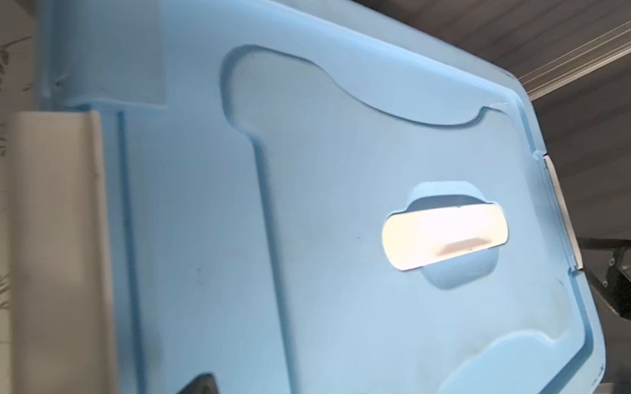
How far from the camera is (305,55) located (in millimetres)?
183

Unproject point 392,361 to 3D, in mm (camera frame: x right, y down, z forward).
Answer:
(32, 61, 166)

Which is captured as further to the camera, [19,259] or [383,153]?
[383,153]

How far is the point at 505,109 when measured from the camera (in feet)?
0.98

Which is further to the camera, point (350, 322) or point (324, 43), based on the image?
point (324, 43)

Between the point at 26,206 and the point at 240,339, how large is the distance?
0.205 ft

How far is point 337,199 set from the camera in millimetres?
171

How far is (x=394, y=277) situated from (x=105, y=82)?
121 millimetres

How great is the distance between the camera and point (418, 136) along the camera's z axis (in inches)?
8.50

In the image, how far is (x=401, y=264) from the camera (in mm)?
182

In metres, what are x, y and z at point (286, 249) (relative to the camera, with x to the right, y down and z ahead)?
(-0.008, 0.017, 0.153)

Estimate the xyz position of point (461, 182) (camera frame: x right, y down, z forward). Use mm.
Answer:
(86, -7, 228)

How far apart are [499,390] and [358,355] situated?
0.10m

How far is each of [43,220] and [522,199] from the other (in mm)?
259

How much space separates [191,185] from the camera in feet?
0.46

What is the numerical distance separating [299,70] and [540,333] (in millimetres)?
204

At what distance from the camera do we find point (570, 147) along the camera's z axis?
0.67 m

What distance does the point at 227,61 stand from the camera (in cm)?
15.7

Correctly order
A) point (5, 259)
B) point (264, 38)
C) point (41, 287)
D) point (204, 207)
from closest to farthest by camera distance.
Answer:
point (41, 287)
point (204, 207)
point (264, 38)
point (5, 259)

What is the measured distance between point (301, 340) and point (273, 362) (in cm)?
1.1

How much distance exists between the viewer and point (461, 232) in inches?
8.33

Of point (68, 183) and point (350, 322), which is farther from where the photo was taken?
point (350, 322)

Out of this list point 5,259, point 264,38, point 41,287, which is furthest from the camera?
point 5,259
